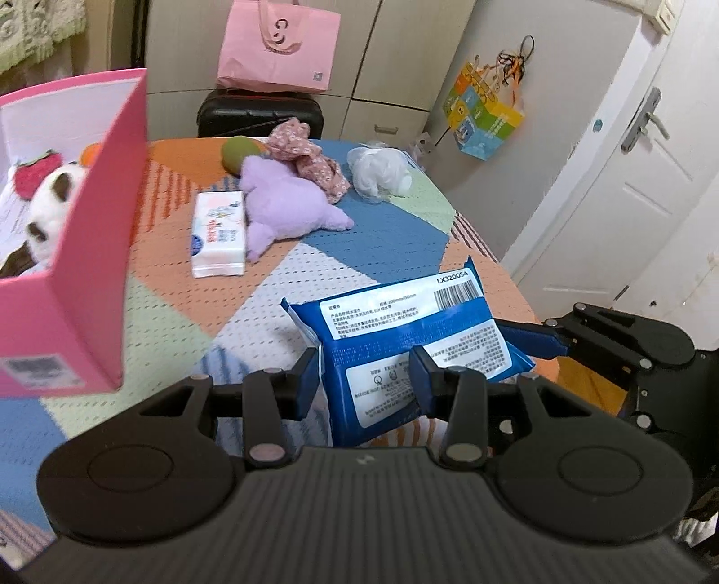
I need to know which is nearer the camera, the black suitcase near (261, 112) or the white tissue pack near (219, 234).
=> the white tissue pack
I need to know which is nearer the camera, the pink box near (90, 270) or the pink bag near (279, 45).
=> the pink box
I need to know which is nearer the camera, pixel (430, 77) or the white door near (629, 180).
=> the white door near (629, 180)
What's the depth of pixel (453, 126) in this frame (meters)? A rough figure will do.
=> 0.92 meters
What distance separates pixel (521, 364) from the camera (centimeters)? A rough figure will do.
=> 17 centimeters
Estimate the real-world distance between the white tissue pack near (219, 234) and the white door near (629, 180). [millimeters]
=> 1065 millimeters
